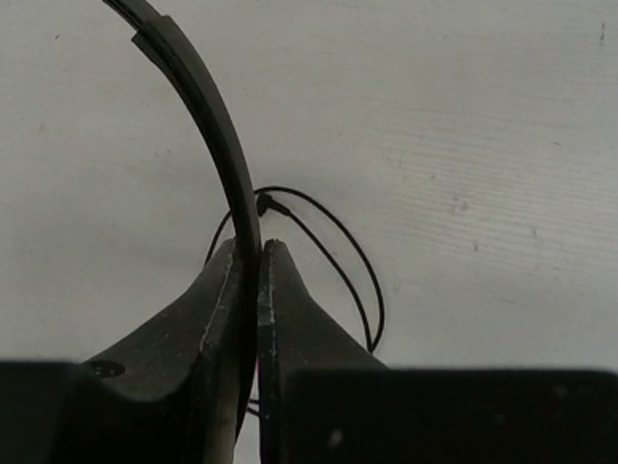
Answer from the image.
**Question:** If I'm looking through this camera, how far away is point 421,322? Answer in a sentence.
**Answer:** It's 34.5 centimeters away.

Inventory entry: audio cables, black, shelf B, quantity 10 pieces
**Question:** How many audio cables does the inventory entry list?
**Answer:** The entry lists 10 pieces.

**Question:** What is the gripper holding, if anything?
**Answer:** A curved black band

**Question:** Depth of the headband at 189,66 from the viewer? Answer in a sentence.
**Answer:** I'd say 11.9 centimeters.

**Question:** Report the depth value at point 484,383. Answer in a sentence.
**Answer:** It's 3.5 centimeters away.

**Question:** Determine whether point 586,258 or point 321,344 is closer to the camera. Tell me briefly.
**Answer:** Point 321,344, it seems.

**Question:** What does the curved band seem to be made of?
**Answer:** It seems to be made of black plastic.

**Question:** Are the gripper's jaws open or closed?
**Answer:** The jaws are nearly closed, pinched together around something thin.

